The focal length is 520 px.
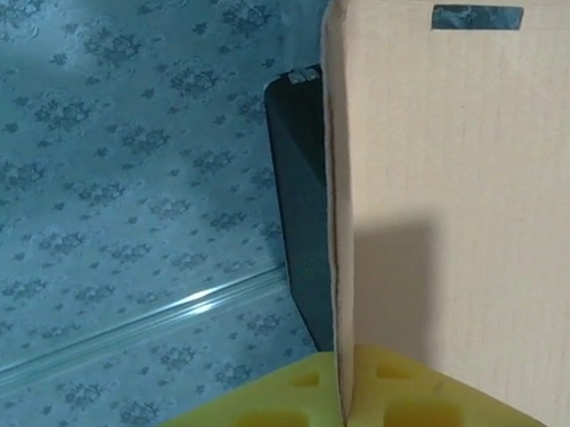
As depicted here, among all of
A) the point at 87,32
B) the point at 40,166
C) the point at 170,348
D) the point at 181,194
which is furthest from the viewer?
the point at 170,348

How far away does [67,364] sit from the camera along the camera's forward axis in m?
0.781

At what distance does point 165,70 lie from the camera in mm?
528

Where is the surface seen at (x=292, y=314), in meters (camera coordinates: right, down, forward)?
(0.014, 0.153, 0.802)

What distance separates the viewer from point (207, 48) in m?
0.524

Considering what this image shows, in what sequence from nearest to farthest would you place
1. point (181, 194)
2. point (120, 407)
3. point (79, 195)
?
1. point (79, 195)
2. point (181, 194)
3. point (120, 407)

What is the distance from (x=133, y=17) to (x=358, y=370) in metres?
0.469

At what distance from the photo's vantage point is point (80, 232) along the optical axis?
2.127 feet

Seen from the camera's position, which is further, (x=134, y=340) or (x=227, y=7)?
(x=134, y=340)

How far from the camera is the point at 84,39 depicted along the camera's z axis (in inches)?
18.85

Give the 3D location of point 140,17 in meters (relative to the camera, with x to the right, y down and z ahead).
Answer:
(-0.132, -0.180, 0.480)

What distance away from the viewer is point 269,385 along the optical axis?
0.261 ft

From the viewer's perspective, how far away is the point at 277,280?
83.2cm

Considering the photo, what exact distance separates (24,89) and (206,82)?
168mm

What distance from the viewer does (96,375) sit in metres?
0.769

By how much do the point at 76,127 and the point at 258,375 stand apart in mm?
413

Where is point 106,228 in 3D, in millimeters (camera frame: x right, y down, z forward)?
(-215, 18, 659)

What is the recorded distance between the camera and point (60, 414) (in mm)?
741

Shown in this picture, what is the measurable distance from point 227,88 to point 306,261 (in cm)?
22.8

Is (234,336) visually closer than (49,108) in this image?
No

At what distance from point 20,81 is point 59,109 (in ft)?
0.141

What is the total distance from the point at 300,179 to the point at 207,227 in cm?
37.7

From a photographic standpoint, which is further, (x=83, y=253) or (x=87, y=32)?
(x=83, y=253)
